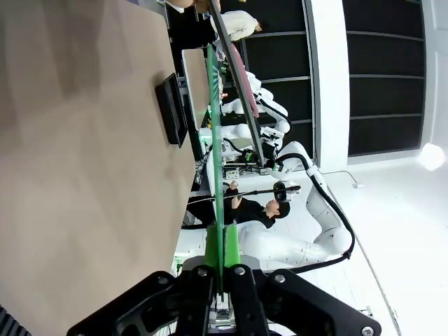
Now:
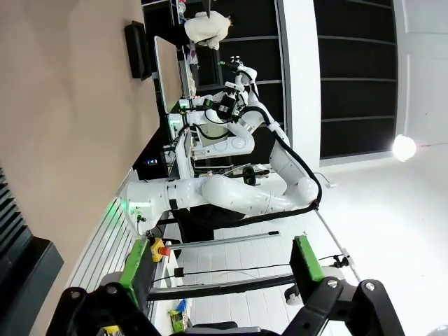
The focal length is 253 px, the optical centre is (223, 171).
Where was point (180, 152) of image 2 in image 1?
[211, 164]
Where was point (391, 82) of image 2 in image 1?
[419, 79]
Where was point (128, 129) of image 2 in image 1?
[170, 208]
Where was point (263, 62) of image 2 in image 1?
[291, 58]
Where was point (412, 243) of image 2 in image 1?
[434, 251]
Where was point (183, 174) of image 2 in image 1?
[212, 185]
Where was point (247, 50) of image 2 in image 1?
[274, 46]
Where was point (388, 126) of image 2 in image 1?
[415, 124]
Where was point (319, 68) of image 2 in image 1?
[348, 65]
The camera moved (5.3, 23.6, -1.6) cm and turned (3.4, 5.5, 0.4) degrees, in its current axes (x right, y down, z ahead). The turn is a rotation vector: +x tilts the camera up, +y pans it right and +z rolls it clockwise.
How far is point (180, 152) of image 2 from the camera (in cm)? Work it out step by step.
In image 1: (211, 164)
Lens distortion: small
Corrected for the turn = (211, 164) rotated by (-3.4, -5.5, -0.4) degrees = (186, 179)
Parallax in y = 179 - 152 = 27 px
Pixels from centre = 179 - 171 = 8 px
Depth = (focal length * move down - pixels from centre * move ahead) / parallax = (253 * 23.6 - 8 * (-1.6)) / 27 = (5970.8 - (-12.8)) / 27 = 5983.6 / 27 = 221.6 cm
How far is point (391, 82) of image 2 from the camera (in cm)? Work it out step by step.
In image 1: (419, 79)
Lens distortion: too large to triangulate
Estimated depth: about 460.8 cm
